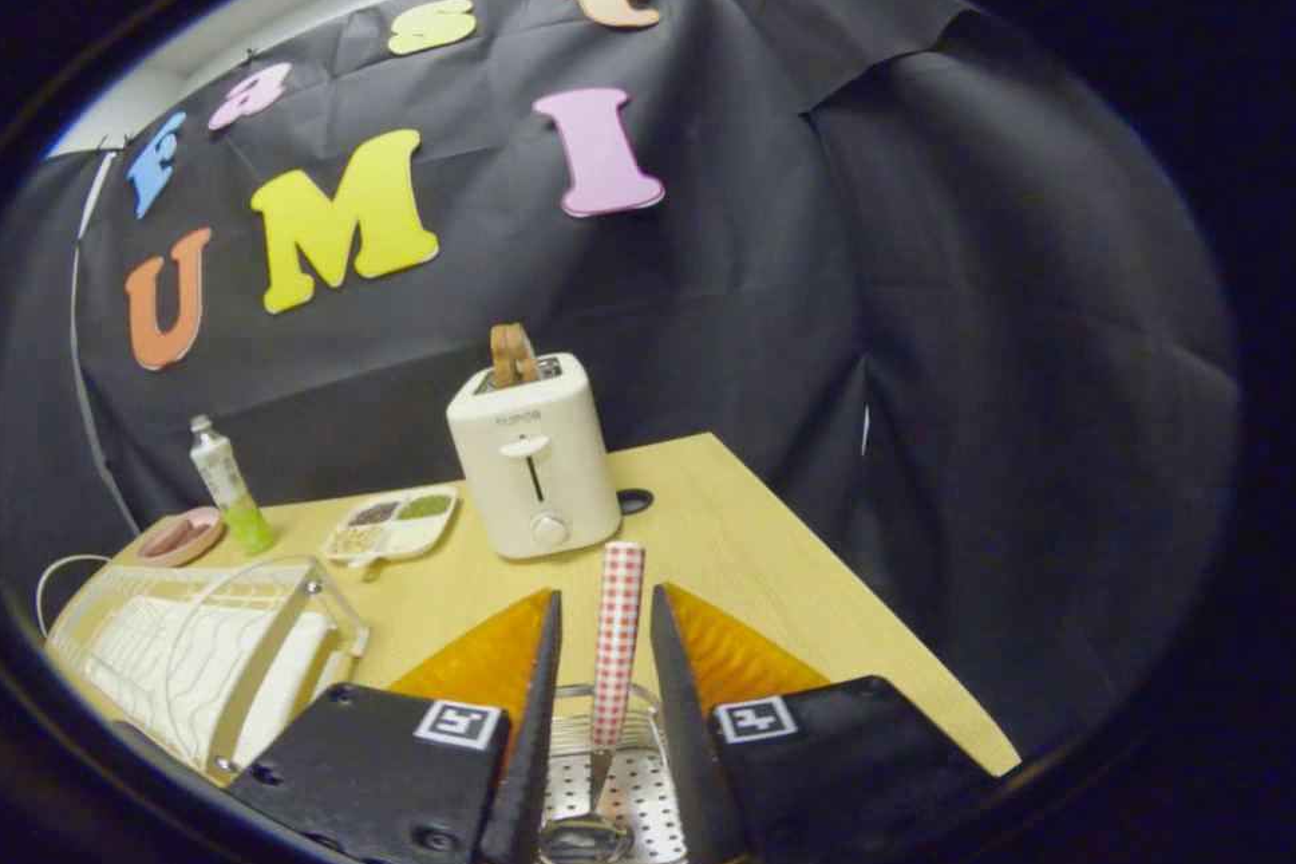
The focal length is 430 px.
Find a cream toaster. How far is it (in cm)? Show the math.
Pixel: (525, 427)
Edges: (465, 475), (603, 440)
Apparent span = sqrt((603 - 465)**2 + (475 - 440)**2) = 142 px
Physical span ~ 11.3 cm
Distance from the camera = focal length * physical span / apparent span = 430 * 11.3 / 142 = 34.2 cm
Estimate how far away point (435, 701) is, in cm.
6.6
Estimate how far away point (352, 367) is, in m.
0.605
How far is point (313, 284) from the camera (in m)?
0.558
